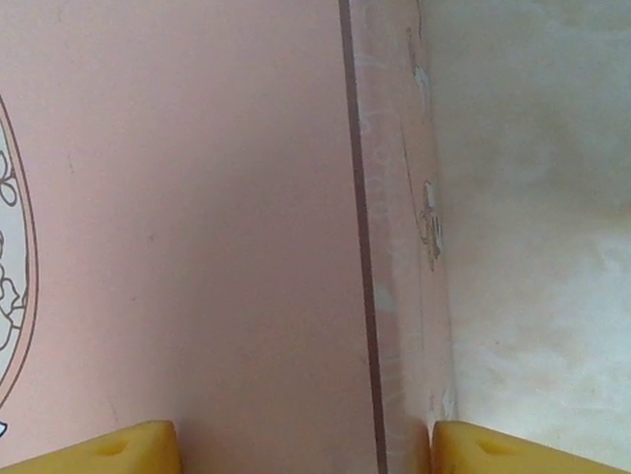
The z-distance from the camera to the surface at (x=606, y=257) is 0.144 m.
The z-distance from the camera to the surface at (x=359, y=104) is 0.076 m.
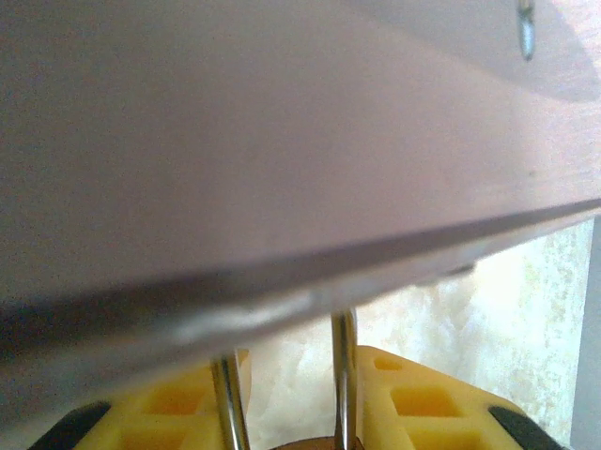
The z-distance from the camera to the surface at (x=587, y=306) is 0.518 m.
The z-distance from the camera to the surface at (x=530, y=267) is 0.312 m.
